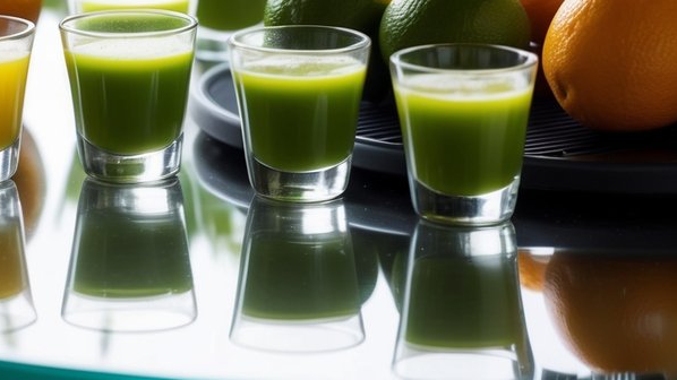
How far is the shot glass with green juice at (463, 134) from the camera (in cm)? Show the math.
Edge pixels: (463, 45), (463, 225)
Real span ≈ 6.3 cm
Span in pixels = 225 - 45 = 180 px
Focal length ≈ 3660 px
Depth = focal length * real span / span in pixels = 3660 * 6.3 / 180 = 128.1 cm
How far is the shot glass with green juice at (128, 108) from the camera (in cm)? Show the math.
Edge pixels: (128, 11), (128, 184)
Real span ≈ 6.3 cm
Span in pixels = 184 - 11 = 173 px
Depth = focal length * real span / span in pixels = 3660 * 6.3 / 173 = 133.3 cm
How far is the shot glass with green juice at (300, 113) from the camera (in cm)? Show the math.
Edge pixels: (300, 25), (300, 203)
Real span ≈ 6.3 cm
Span in pixels = 203 - 25 = 178 px
Depth = focal length * real span / span in pixels = 3660 * 6.3 / 178 = 129.5 cm
